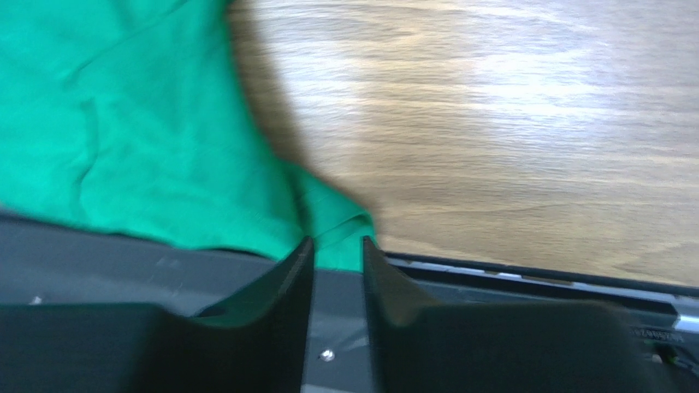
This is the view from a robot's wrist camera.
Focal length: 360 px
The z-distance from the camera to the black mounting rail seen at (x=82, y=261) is 0.254 m.
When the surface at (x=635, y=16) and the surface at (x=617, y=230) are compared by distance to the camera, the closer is the surface at (x=635, y=16).
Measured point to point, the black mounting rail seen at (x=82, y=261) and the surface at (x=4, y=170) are 0.076 m apart.
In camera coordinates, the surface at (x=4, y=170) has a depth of 0.212 m.
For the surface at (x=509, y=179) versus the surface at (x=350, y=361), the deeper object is the surface at (x=350, y=361).
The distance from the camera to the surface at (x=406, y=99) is 0.157 m.
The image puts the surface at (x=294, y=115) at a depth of 0.170 m.
